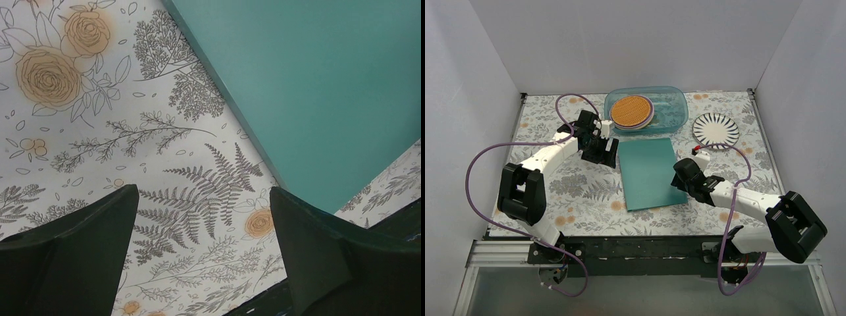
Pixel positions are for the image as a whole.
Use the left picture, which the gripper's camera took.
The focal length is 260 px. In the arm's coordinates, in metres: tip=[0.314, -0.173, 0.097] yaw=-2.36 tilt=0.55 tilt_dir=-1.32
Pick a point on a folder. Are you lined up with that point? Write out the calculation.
Folder: pixel (315, 86)
Going straight down, the gripper lands at: (176, 145)
Error right in the image ≈ 0.121 m
Error up in the image ≈ 0.046 m
Image right, in the arm's axes = (cos(yaw), sin(yaw)) = (cos(-2.36), sin(-2.36)) = (-0.710, -0.704)
Image up, in the arm's axes = (-sin(yaw), cos(yaw)) = (0.704, -0.710)
Move = error right × image right + error up × image up = 0.121 × (-0.710, -0.704) + 0.046 × (0.704, -0.710) = (-0.054, -0.118) m
Goal = tip + move = (0.314, -0.173) + (-0.054, -0.118) = (0.260, -0.291) m
Length of the move = √((-0.054)² + (-0.118)²) = 0.130 m
Lined up (within 0.02 m)? 0.130 ≥ 0.02, so no
